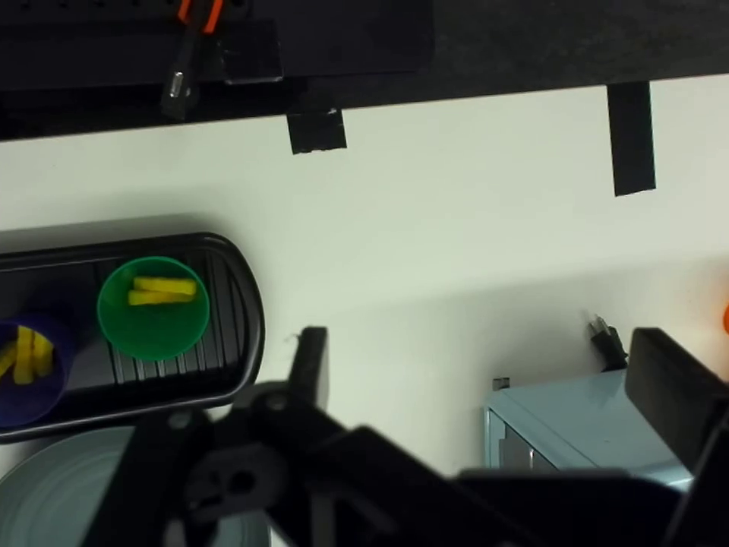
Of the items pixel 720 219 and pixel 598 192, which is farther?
pixel 720 219

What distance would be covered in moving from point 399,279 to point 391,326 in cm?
4.7

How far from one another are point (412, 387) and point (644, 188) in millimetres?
318

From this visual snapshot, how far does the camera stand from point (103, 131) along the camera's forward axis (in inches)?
17.96

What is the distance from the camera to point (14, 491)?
1.534 feet

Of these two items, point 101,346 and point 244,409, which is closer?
point 244,409

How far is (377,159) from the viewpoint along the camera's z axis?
51.1 cm

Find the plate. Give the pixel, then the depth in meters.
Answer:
(58, 494), 0.489 meters

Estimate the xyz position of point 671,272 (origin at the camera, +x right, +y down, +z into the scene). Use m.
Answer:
(0.334, -0.001, 0.604)

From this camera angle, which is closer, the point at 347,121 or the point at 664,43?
the point at 347,121

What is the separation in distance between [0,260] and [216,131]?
19.4 cm

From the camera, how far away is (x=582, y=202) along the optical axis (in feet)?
1.86

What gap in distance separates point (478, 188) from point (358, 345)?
19.1cm

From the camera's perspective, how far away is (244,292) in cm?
47.2

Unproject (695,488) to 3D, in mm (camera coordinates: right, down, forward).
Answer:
(50, 32, 83)

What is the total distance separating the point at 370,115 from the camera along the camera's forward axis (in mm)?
503

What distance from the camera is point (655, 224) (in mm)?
590

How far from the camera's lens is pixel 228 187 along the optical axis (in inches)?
19.10
